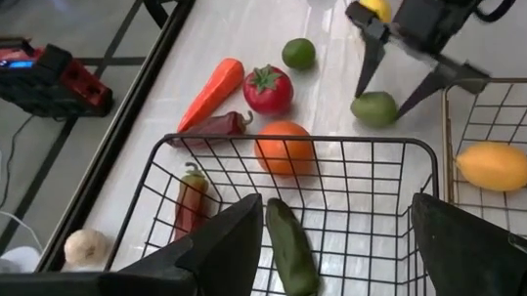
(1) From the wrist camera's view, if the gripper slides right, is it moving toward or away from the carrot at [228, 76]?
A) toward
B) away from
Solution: B
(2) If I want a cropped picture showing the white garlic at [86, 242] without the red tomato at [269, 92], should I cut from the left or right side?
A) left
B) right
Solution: B
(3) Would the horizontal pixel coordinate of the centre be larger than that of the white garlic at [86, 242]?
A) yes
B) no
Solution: A
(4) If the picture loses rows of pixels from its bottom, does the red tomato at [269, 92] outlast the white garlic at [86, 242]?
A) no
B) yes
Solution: B
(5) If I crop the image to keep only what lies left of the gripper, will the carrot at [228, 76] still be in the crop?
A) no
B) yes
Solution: B
